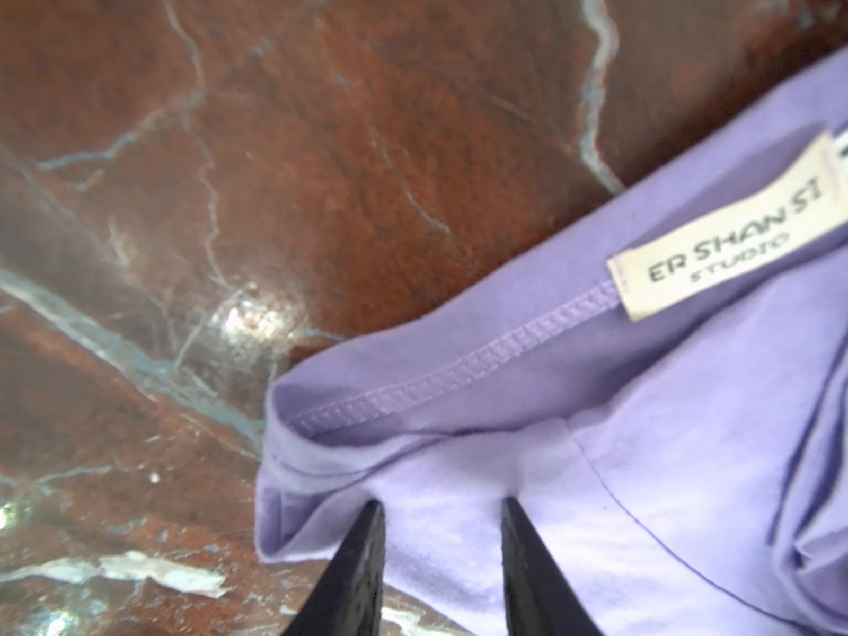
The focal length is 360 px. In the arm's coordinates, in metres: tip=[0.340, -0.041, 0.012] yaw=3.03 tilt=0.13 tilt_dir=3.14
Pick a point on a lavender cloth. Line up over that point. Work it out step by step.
Lavender cloth: at (717, 447)
Going straight down, the gripper lands at: (438, 522)
Error right in the picture ≈ 0.070 m
Error up in the picture ≈ 0.021 m
Picture right, in the arm's axes = (cos(yaw), sin(yaw)) = (cos(3.03), sin(3.03)) = (-0.994, 0.111)
Picture up, in the arm's axes = (-sin(yaw), cos(yaw)) = (-0.111, -0.994)
Move = error right * picture right + error up * picture up = 0.070 * (-0.994, 0.111) + 0.021 * (-0.111, -0.994) = (-0.072, -0.013) m
Goal = tip + move = (0.340, -0.041) + (-0.072, -0.013) = (0.268, -0.054) m
Length of the move = sqrt((-0.072)^2 + (-0.013)^2) = 0.073 m
Lined up before moving (within 0.02 m)? 0.073 >= 0.02, so no
